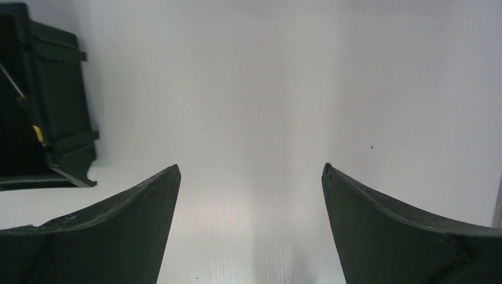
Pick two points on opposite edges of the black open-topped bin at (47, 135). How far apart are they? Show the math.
Actual size ~ 16.7 cm
Opposite edges: (49, 26), (49, 187)
Apparent size = 187 - 26 = 161 px
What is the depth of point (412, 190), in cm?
33.0
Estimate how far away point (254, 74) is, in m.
0.295
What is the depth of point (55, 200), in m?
0.322
